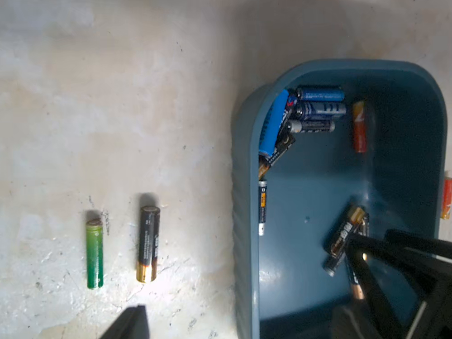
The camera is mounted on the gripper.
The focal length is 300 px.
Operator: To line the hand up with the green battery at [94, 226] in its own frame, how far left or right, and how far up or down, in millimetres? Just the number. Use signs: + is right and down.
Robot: (-100, 44)
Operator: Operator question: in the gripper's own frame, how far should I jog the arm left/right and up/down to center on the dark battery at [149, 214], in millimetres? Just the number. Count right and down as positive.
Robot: (-67, 43)
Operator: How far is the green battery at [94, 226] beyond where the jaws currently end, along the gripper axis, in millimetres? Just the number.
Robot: 94
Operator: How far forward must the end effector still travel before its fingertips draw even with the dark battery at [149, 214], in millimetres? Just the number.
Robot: 104
